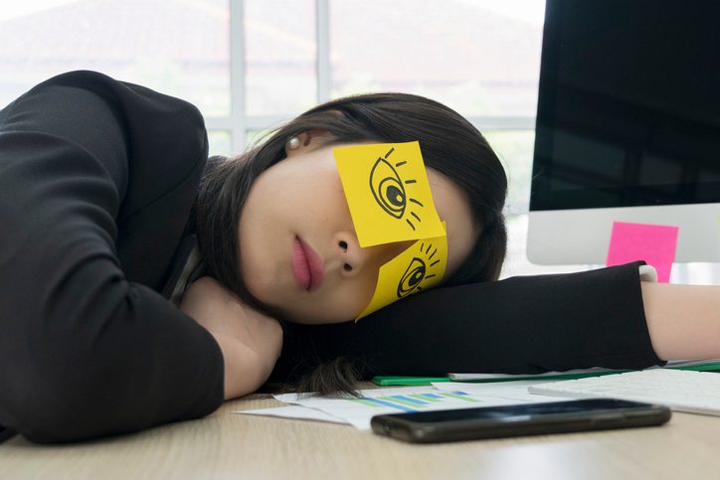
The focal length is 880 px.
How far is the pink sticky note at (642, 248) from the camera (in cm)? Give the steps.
Opposite edges: (608, 245), (675, 256)
Actual size ≈ 9.5 cm
Size in the image = √((675 - 608)² + (256 - 245)²) = 68 px
Distance = focal length × actual size / size in the image = 880 × 9.5 / 68 = 122.9 cm
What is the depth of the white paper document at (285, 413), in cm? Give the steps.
Opposite edges: (236, 412), (347, 422)
Actual size ≈ 8.2 cm
Size in the image = √((347 - 236)² + (422 - 412)²) = 111 px
Distance = focal length × actual size / size in the image = 880 × 8.2 / 111 = 65.0 cm
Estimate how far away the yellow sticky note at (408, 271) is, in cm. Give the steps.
Opposite edges: (358, 319), (445, 234)
Actual size ≈ 12.2 cm
Size in the image = √((445 - 358)² + (319 - 234)²) = 122 px
Distance = focal length × actual size / size in the image = 880 × 12.2 / 122 = 88.0 cm
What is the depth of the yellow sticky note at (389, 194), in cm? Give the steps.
Opposite edges: (375, 143), (404, 241)
Actual size ≈ 9.8 cm
Size in the image = √((404 - 375)² + (241 - 143)²) = 102 px
Distance = focal length × actual size / size in the image = 880 × 9.8 / 102 = 84.5 cm
